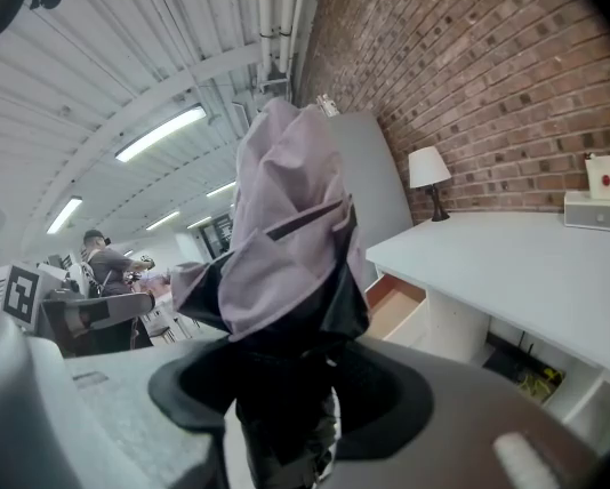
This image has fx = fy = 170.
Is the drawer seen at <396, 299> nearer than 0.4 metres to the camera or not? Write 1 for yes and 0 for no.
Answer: 0
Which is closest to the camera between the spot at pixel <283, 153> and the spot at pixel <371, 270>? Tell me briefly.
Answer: The spot at pixel <283, 153> is closest.
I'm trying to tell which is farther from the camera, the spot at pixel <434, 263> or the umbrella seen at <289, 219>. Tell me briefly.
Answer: The spot at pixel <434, 263> is more distant.
